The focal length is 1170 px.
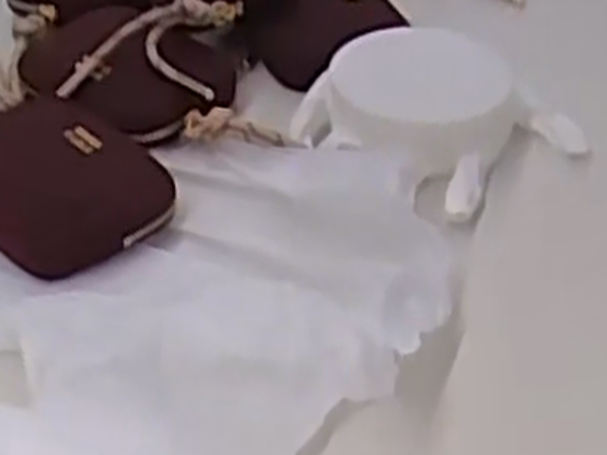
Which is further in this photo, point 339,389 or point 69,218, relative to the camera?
point 69,218

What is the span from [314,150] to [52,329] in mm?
163

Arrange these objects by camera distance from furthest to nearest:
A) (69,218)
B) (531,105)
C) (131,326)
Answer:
1. (531,105)
2. (69,218)
3. (131,326)

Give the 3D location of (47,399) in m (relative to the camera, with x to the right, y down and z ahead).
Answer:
(-0.099, 0.067, 0.449)

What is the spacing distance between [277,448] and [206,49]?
0.28 metres

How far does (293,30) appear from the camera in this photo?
2.265 ft

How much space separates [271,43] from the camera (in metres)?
0.69

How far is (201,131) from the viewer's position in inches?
23.49

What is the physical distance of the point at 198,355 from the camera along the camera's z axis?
462mm

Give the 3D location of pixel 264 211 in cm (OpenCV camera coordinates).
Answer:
(-1.8, -0.8, 54.9)

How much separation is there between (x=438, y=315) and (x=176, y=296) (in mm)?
113

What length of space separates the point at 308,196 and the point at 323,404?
12.6cm

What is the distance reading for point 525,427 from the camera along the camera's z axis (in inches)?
19.03

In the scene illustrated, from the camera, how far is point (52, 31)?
2.339 ft

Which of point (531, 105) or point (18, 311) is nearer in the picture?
point (18, 311)

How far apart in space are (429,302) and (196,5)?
242 mm

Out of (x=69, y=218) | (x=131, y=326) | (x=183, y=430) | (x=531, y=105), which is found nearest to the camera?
(x=183, y=430)

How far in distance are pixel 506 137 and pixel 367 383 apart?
0.18 metres

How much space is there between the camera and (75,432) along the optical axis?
436 millimetres

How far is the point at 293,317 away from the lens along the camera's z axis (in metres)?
0.48

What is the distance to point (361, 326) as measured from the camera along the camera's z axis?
0.47 m

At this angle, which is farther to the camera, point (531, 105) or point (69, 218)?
point (531, 105)

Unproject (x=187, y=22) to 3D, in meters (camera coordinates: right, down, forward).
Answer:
(-0.064, -0.113, 0.648)
